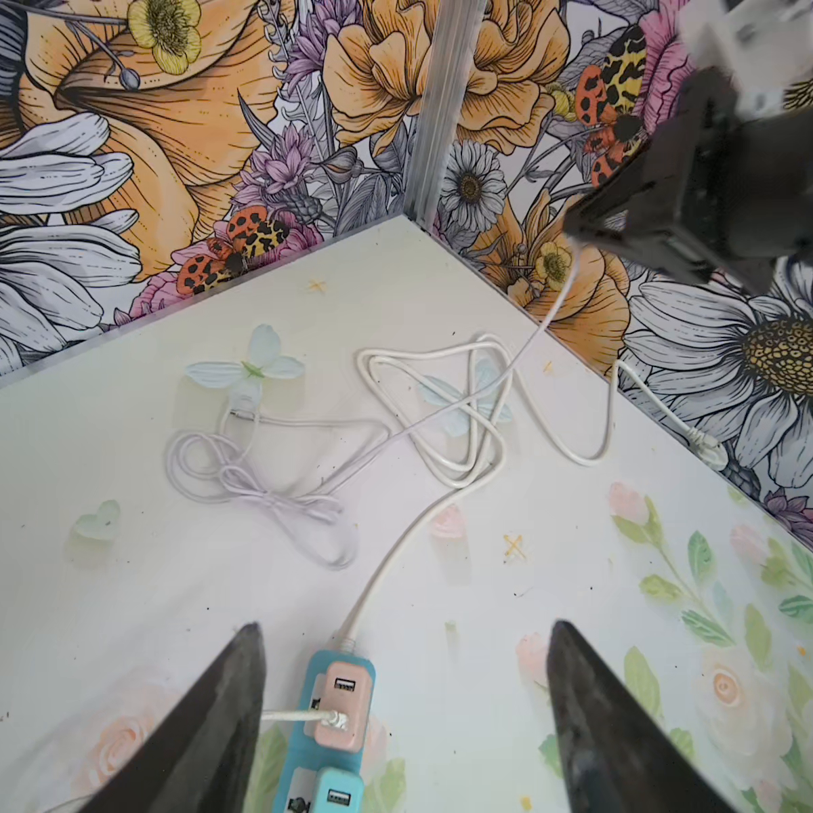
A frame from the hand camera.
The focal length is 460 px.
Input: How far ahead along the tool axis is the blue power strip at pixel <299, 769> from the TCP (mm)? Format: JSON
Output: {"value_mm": 94}
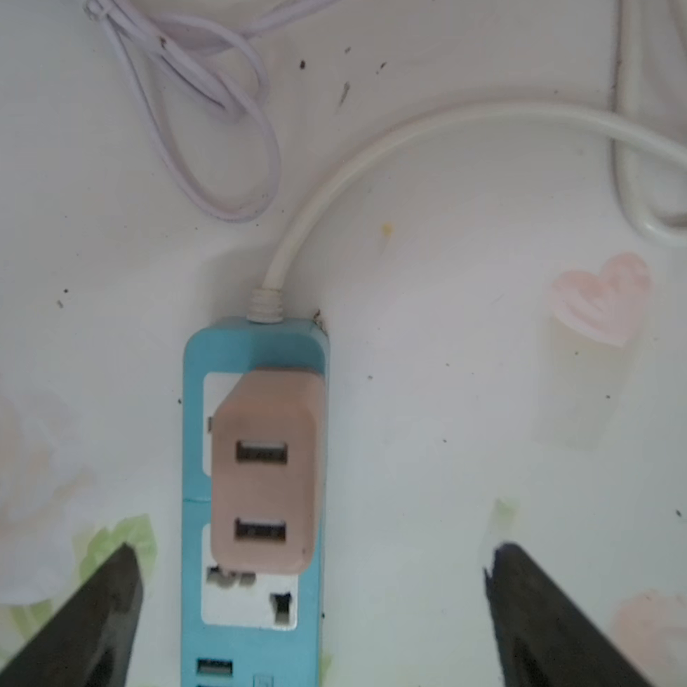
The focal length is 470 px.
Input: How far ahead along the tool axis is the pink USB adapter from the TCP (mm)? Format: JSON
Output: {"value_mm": 23}
